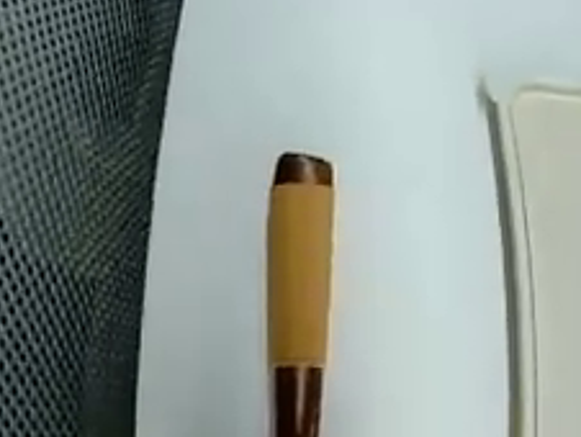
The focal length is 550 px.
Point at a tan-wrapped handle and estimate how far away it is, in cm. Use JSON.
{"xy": [302, 191], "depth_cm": 13.7}
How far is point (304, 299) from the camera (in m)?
0.131
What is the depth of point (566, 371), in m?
0.130
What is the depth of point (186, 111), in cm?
15.4
